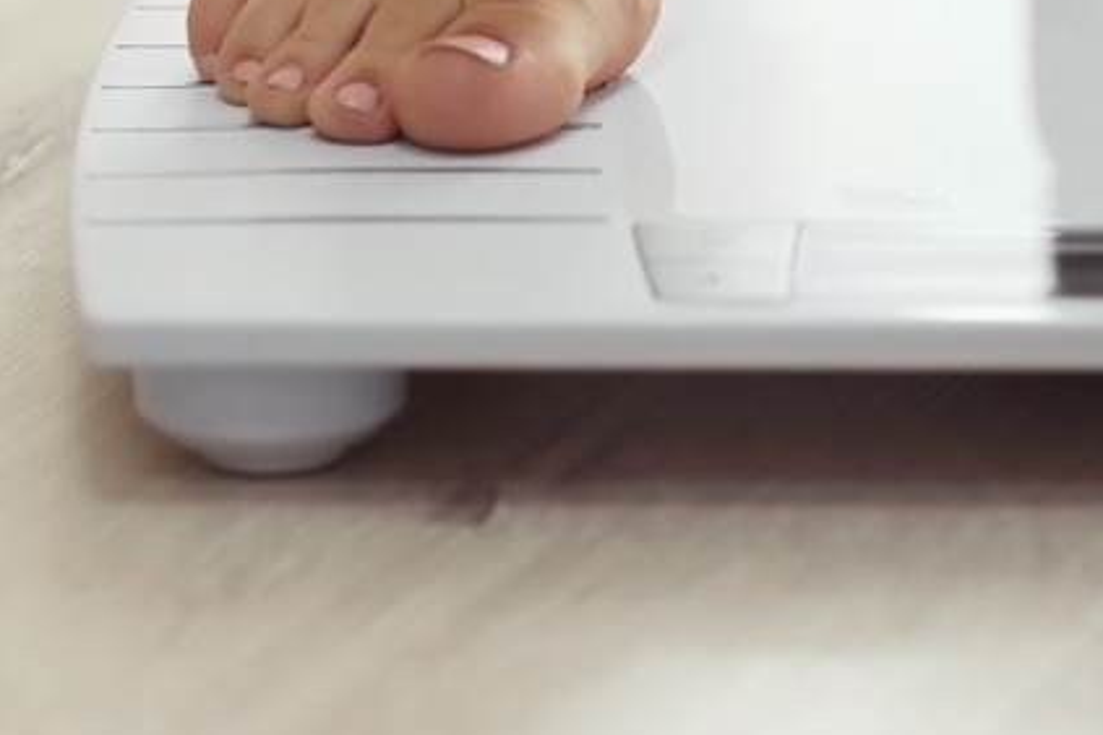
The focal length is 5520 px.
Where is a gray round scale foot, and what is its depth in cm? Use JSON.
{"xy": [269, 413], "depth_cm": 99.4}
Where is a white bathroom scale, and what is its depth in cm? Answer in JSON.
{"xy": [1088, 152], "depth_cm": 102.5}
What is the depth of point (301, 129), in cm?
104.1
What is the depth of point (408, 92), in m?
1.026
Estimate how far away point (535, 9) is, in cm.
104.1
